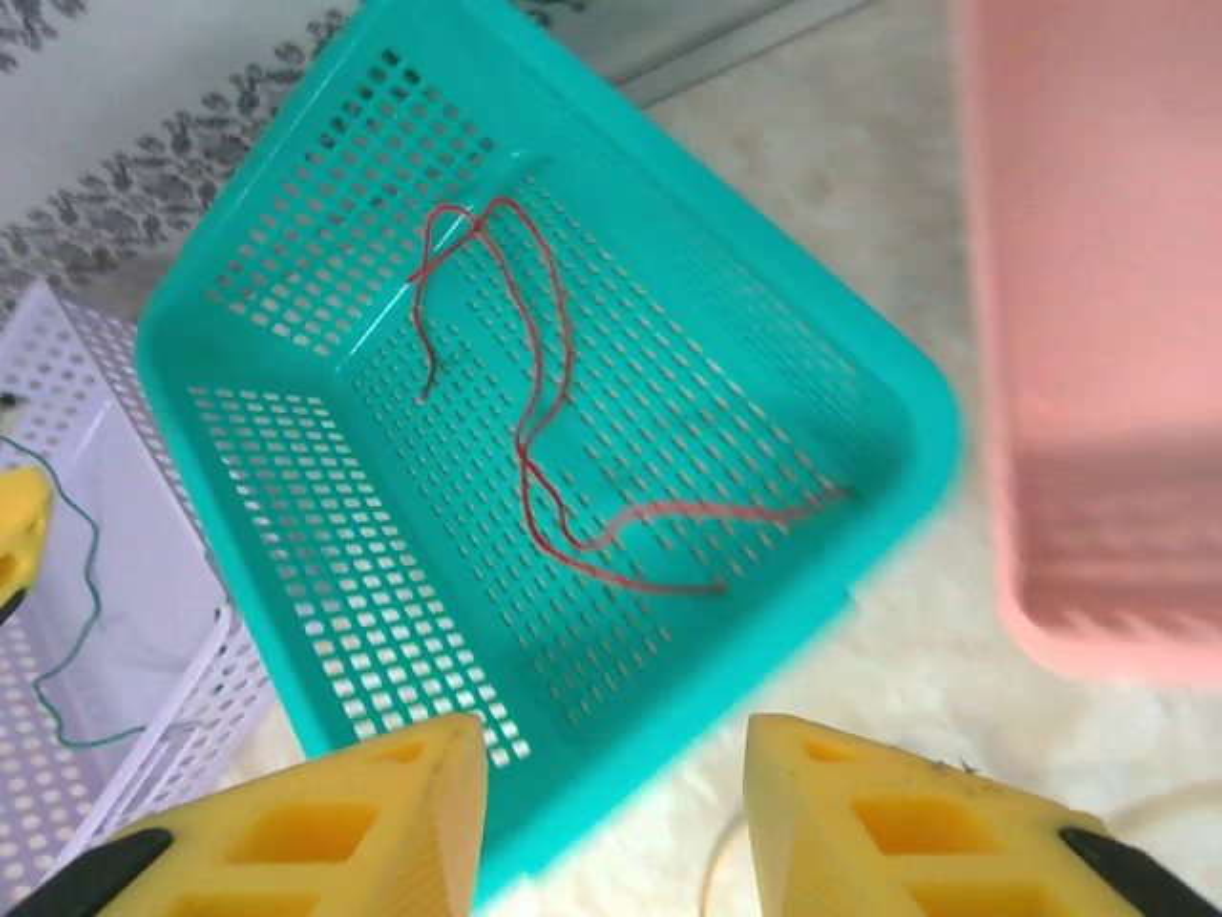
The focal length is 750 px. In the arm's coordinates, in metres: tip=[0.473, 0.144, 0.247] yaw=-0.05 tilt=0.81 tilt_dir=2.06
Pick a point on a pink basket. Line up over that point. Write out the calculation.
Pink basket: pixel (1093, 100)
Spot straight below the gripper: (896, 671)
Error right in the image ≈ 0.094 m
Error up in the image ≈ 0.220 m
Image right, in the arm's axes = (cos(yaw), sin(yaw)) = (cos(-0.05), sin(-0.05)) = (0.999, -0.050)
Image up, in the arm's axes = (-sin(yaw), cos(yaw)) = (0.050, 0.999)
Move = error right * image right + error up * image up = 0.094 * (0.999, -0.050) + 0.220 * (0.050, 0.999) = (0.105, 0.215) m
Goal = tip + move = (0.473, 0.144) + (0.105, 0.215) = (0.578, 0.359) m
Distance to move = sqrt(0.105^2 + 0.215^2) = 0.239 m
Lined up already (within 0.02 m)? 0.239 >= 0.02, so no
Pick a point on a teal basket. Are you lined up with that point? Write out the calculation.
Teal basket: pixel (736, 381)
Spot straight below the gripper: (896, 671)
Error right in the image ≈ -0.058 m
Error up in the image ≈ 0.128 m
Image right, in the arm's axes = (cos(yaw), sin(yaw)) = (cos(-0.05), sin(-0.05)) = (0.999, -0.050)
Image up, in the arm's axes = (-sin(yaw), cos(yaw)) = (0.050, 0.999)
Move = error right * image right + error up * image up = -0.058 * (0.999, -0.050) + 0.128 * (0.050, 0.999) = (-0.052, 0.131) m
Goal = tip + move = (0.473, 0.144) + (-0.052, 0.131) = (0.421, 0.275) m
Distance to move = sqrt((-0.052)^2 + 0.131^2) = 0.141 m
Lined up (within 0.02 m)? 0.141 >= 0.02, so no
